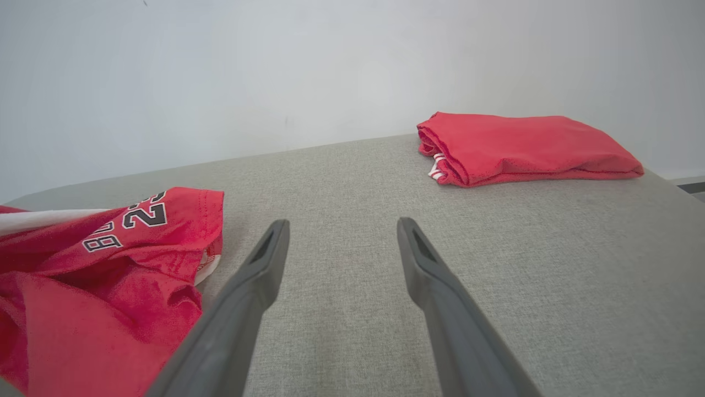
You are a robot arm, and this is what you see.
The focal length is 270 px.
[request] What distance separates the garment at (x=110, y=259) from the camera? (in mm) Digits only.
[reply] 196
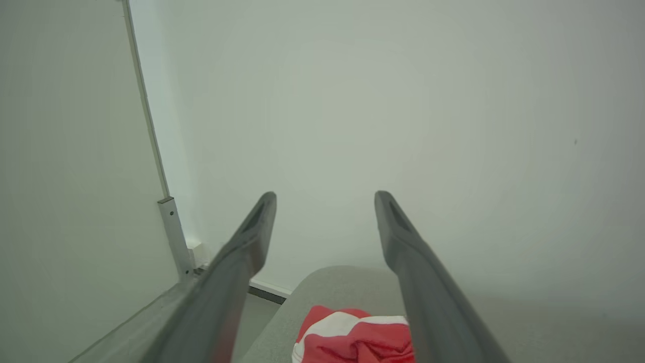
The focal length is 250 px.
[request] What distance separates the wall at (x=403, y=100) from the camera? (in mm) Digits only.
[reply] 496
